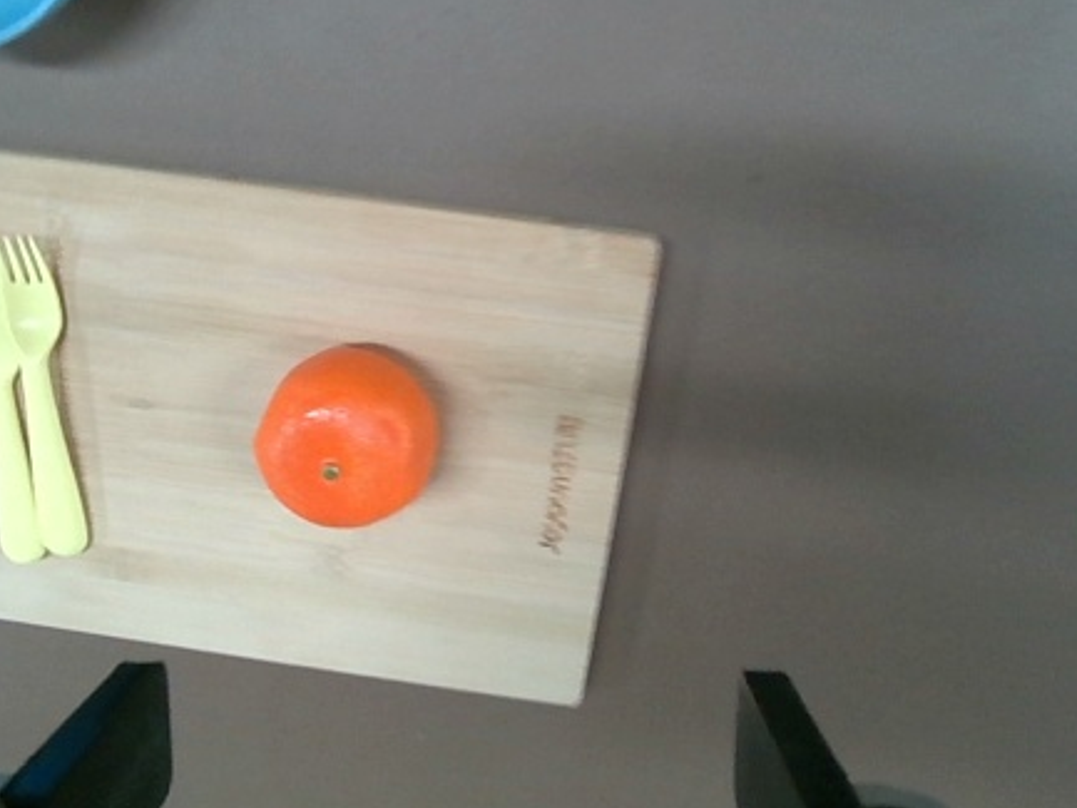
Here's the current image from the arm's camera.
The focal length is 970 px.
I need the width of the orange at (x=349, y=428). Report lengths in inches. 3.0 in wide.
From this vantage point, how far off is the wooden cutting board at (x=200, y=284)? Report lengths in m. Looks like 0.427 m.
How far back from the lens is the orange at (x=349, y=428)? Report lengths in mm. I'd say 386 mm.
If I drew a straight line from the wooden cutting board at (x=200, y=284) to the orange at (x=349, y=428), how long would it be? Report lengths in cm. roughly 10.4 cm
